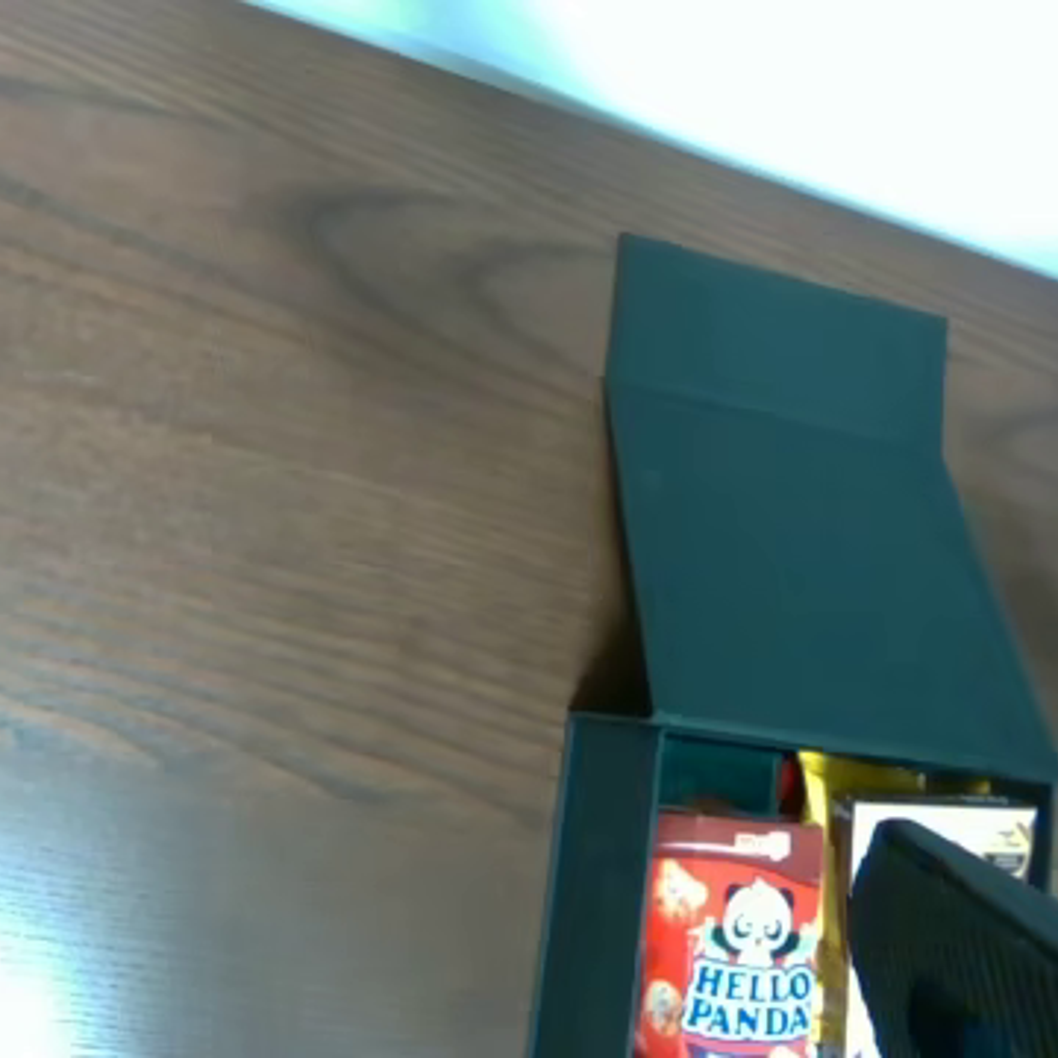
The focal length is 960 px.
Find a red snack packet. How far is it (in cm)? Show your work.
Pixel: (730, 974)
Opposite edges: (644, 933), (814, 947)
Apparent size = √((814 - 644)² + (947 - 933)²) = 171 px
Actual size ≈ 6.8 cm
Depth = focal length · actual size / apparent size = 960 · 6.8 / 171 = 38.2 cm
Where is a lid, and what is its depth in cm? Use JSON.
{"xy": [827, 645], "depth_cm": 41.5}
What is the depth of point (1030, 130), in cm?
47.2
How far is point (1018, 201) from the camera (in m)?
0.521
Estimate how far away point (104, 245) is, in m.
0.420
